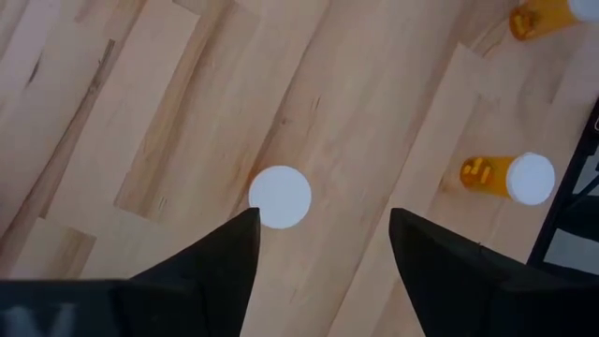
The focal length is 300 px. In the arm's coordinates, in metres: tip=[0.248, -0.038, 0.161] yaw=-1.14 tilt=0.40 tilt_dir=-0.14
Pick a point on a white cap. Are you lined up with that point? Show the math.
White cap: pixel (531, 172)
Going straight down, the gripper lands at: (283, 196)
Gap right in the picture: about 0.218 m
Gap up in the picture: about 0.014 m
Picture right, in the arm's axes = (cos(yaw), sin(yaw)) = (cos(-1.14), sin(-1.14)) = (0.418, -0.909)
Picture up, in the arm's axes = (-sin(yaw), cos(yaw)) = (0.909, 0.418)
Move = gap right * picture right + gap up * picture up = 0.218 * (0.418, -0.909) + 0.014 * (0.909, 0.418) = (0.104, -0.192) m
Goal = tip + move = (0.248, -0.038) + (0.104, -0.192) = (0.352, -0.230) m
Distance to move = sqrt(0.104^2 + (-0.192)^2) = 0.218 m
Lined up (within 0.02 m)? 0.218 >= 0.02, so no
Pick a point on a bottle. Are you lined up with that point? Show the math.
Bottle: pixel (541, 17)
Going straight down, the gripper lands at: (283, 196)
Gap right in the picture: about 0.259 m
Gap up in the picture: about 0.165 m
Picture right, in the arm's axes = (cos(yaw), sin(yaw)) = (cos(-1.14), sin(-1.14)) = (0.418, -0.909)
Picture up, in the arm's axes = (-sin(yaw), cos(yaw)) = (0.909, 0.418)
Move = gap right * picture right + gap up * picture up = 0.259 * (0.418, -0.909) + 0.165 * (0.909, 0.418) = (0.258, -0.166) m
Goal = tip + move = (0.248, -0.038) + (0.258, -0.166) = (0.506, -0.204) m
Distance to move = sqrt(0.258^2 + (-0.166)^2) = 0.307 m
Lined up (within 0.02 m)? 0.307 >= 0.02, so no
